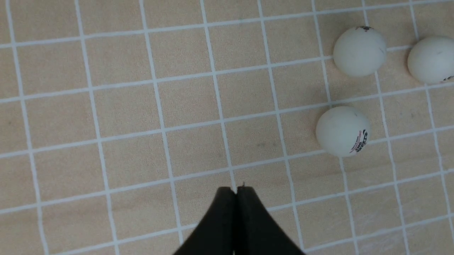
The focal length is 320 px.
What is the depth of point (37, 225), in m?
0.231
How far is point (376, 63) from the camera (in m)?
0.247
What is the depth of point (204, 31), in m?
0.260
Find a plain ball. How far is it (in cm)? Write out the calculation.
Pixel: (431, 57)
Endpoints: (430, 36), (430, 83)
Apparent size = 83 − 36 = 47 px
Physical size ≈ 3.9 cm
Depth = focal length × physical size ÷ apparent size = 320 × 3.9 ÷ 47 = 26.6 cm
